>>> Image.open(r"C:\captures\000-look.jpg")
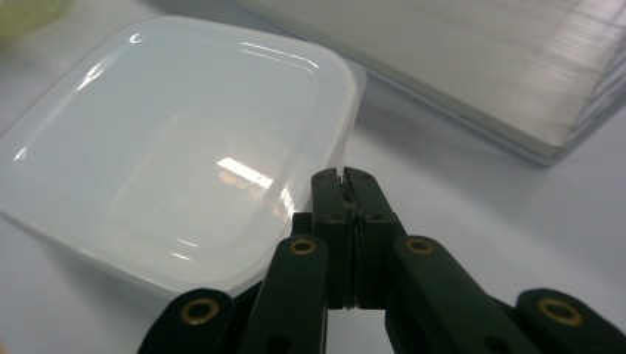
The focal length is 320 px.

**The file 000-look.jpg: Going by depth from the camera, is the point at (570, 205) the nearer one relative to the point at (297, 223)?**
no

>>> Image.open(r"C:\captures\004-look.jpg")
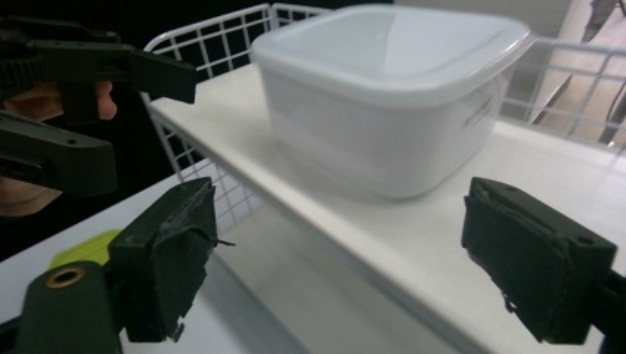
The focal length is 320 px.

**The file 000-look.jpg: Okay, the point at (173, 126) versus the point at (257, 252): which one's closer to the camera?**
The point at (257, 252), I think.

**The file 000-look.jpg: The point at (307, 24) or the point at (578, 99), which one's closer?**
Closer: the point at (578, 99)

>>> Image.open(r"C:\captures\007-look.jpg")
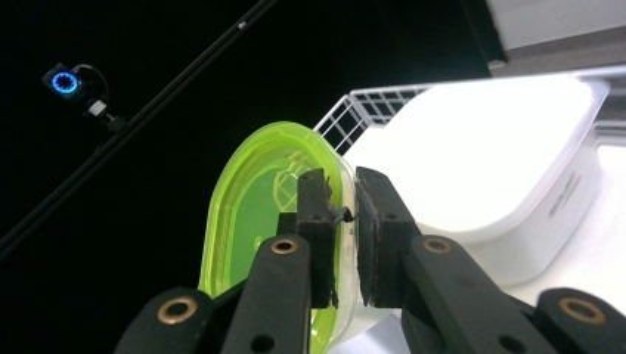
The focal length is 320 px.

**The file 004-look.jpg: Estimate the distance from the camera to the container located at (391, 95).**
Approximately 11.9 cm.

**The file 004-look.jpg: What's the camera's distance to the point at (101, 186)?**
Its depth is about 12.3 cm.

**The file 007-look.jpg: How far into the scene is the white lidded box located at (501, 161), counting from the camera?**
Somewhere near 16.2 cm.

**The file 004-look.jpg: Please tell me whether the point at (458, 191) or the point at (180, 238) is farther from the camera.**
The point at (458, 191), I'd say.

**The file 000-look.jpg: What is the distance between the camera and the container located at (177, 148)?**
It's about 18.6 cm away.

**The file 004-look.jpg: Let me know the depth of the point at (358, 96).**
Roughly 12.8 cm from the viewpoint.

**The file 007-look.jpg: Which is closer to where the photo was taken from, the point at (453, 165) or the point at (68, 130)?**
The point at (453, 165) is closest.

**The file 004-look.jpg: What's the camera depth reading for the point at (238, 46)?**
About 96.5 cm from the camera.

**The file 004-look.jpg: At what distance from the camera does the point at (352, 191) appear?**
17.0 cm or so.

